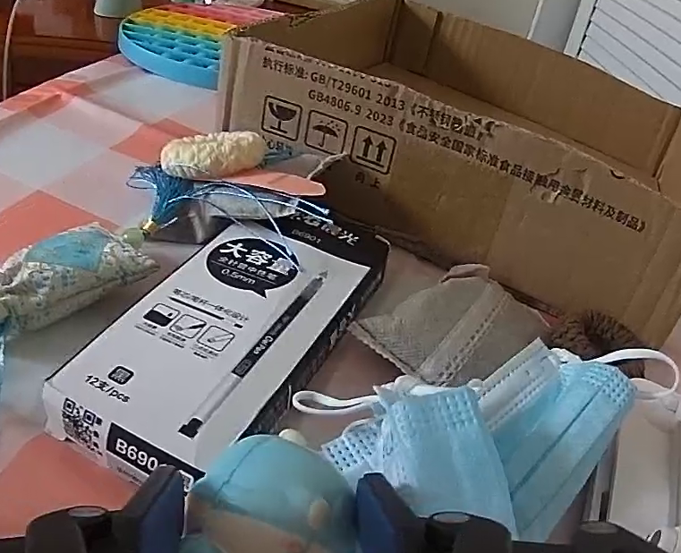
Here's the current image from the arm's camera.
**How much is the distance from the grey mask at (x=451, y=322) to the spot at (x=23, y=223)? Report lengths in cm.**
20.1 centimetres

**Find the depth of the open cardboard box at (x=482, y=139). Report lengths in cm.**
28.9 centimetres

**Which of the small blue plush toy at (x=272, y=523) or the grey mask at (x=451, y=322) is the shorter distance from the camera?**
the small blue plush toy

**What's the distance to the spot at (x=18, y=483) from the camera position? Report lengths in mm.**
182 millimetres

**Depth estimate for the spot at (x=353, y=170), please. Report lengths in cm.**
32.4 centimetres

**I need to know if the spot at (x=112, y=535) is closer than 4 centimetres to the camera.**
no

